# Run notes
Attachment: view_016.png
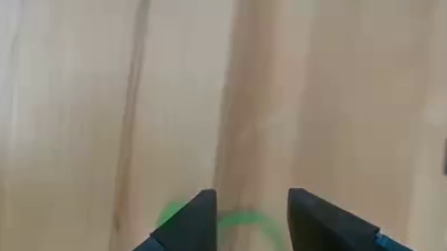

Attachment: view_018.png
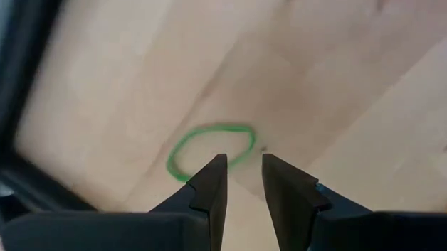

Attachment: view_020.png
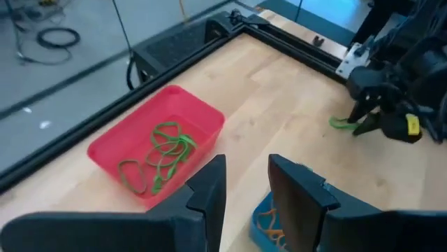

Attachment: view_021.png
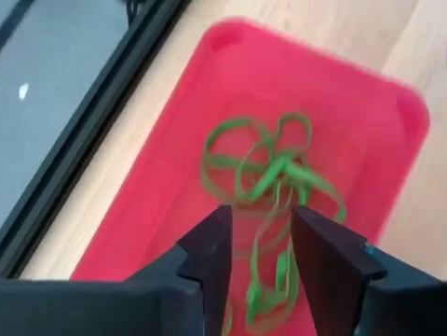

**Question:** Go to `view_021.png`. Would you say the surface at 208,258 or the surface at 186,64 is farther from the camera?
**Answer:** The surface at 186,64.

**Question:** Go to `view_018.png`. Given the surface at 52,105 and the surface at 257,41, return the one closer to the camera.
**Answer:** The surface at 257,41.

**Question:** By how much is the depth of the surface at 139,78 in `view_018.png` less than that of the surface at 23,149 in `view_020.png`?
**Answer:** 1.055 metres.

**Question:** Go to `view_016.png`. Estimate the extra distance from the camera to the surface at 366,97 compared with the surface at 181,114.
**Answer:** About 0.044 metres.

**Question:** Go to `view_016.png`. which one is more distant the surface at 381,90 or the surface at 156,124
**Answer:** The surface at 381,90.

